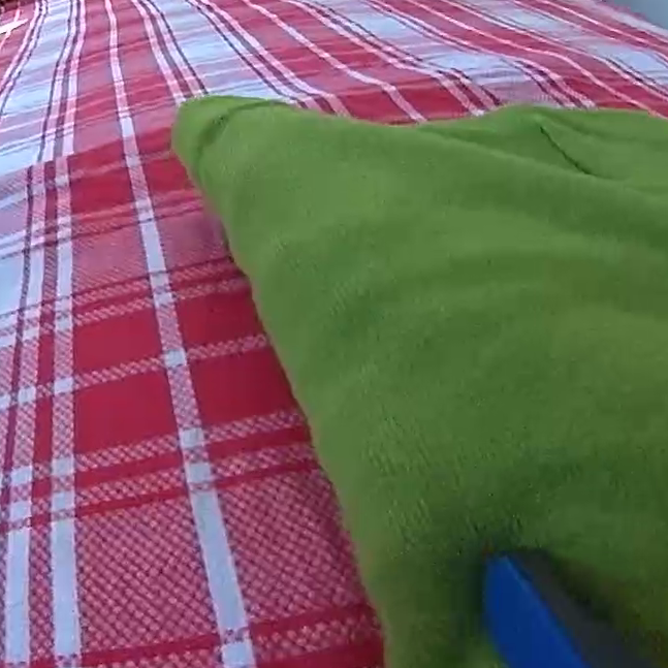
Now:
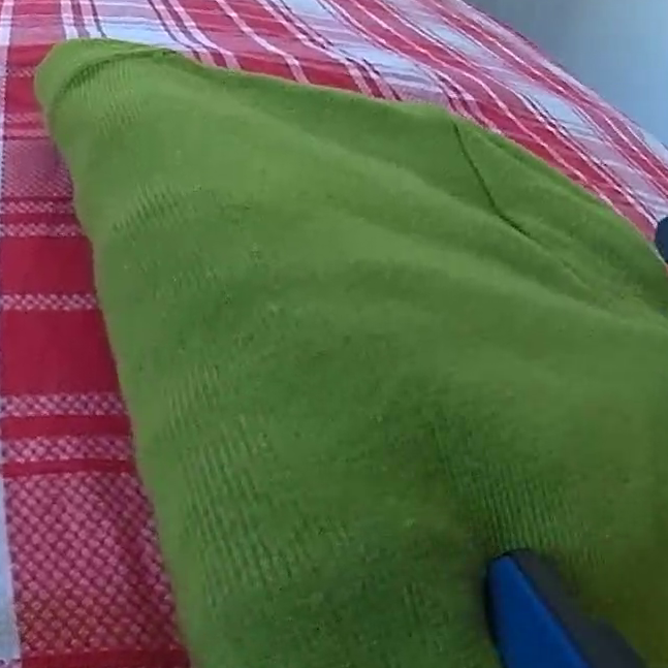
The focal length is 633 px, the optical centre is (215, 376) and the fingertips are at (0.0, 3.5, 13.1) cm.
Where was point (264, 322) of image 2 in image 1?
[408, 319]
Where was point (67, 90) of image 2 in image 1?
[201, 150]
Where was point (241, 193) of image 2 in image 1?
[370, 221]
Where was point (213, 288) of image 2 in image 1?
[362, 302]
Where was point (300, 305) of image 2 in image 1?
[443, 306]
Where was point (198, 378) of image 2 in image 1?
[363, 374]
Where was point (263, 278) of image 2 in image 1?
[402, 285]
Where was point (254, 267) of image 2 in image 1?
[393, 278]
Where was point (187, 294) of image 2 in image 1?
[345, 316]
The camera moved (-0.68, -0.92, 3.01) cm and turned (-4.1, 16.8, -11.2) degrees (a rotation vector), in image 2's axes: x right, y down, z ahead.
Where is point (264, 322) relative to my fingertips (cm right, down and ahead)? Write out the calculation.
Match in image 1: (408, 319)
Lens distortion: too large to triangulate
Depth by eye ≈ 12.3 cm
Right of the camera = (x - centre x) * depth / focal length = (264 - 215) * 12.3 / 633 = 1.0 cm
Down from the camera = (y - centre y) * depth / focal length = (322 - 376) * 12.3 / 633 = -1.0 cm
Offset = (right, down, depth) - fingertips = (1.0, -1.0, 12.3) - (0.0, 3.5, 13.1) = (1.0, -4.5, -0.8) cm
Between the fingers? no
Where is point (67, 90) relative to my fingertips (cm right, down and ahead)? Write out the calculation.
Match in image 1: (201, 150)
Lens distortion: too large to triangulate
Depth by eye ≈ 20.4 cm
Right of the camera ≈ -5.3 cm
Down from the camera ≈ -10.1 cm
Offset = (right, down, depth) - fingertips = (-5.3, -10.1, 20.4) - (0.0, 3.5, 13.1) = (-5.3, -13.6, 7.3) cm
Between the fingers? no
